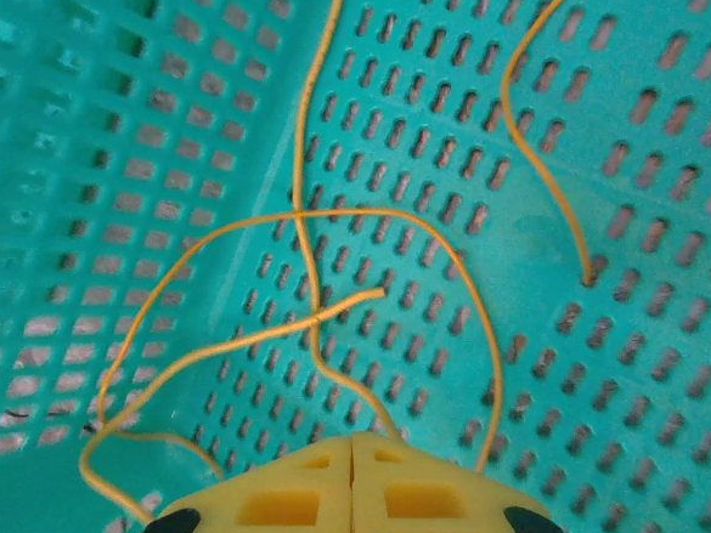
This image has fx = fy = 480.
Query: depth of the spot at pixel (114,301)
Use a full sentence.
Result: The estimated depth of the spot at pixel (114,301) from the camera is 15.5 cm.
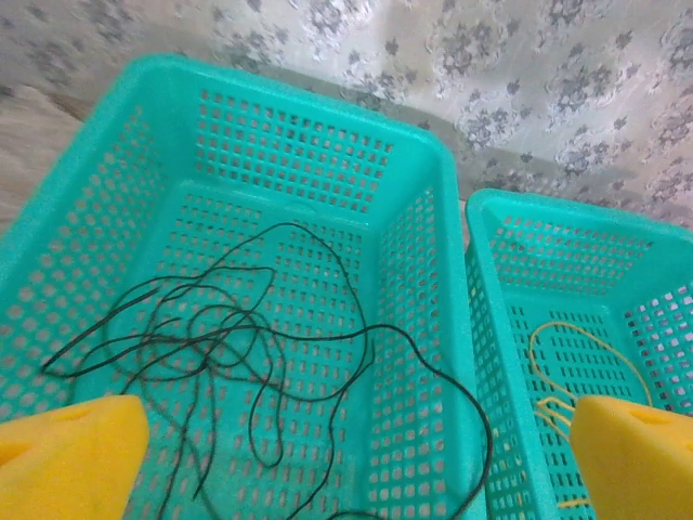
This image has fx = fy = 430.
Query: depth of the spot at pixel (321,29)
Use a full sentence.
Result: The estimated depth of the spot at pixel (321,29) from the camera is 34.7 cm.
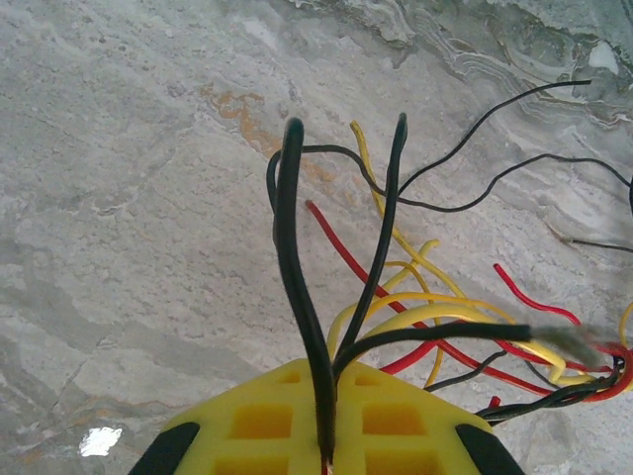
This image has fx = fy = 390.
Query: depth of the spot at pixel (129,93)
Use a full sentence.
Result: The estimated depth of the spot at pixel (129,93) from the camera is 16.4 cm.
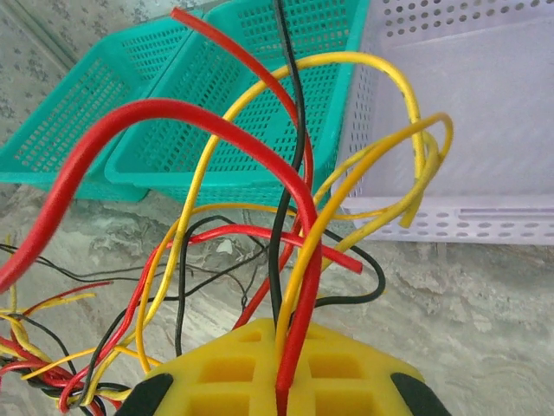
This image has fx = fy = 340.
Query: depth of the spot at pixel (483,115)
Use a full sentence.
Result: The estimated depth of the spot at pixel (483,115) from the camera is 35.6 cm.
